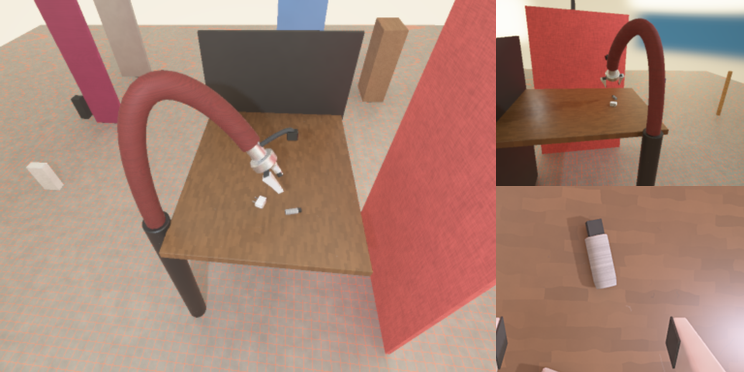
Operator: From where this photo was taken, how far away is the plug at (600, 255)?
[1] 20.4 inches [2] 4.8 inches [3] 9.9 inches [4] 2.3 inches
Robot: [3]
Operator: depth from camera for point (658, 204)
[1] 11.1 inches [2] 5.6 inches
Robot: [1]
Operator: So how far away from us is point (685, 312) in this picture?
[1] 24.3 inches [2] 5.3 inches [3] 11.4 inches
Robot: [3]
